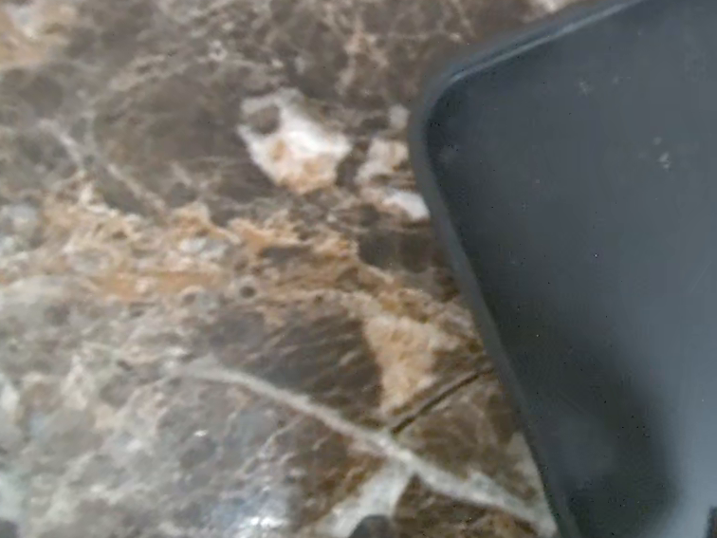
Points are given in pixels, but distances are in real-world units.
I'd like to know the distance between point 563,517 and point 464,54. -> 74 mm.
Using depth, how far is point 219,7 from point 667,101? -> 74 mm.
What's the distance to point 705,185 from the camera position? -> 98 mm.
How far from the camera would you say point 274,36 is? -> 108 mm.
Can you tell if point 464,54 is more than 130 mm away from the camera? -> No.
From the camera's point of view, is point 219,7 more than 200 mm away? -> No.
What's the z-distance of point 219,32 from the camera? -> 109 mm.
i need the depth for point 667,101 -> 97 mm.
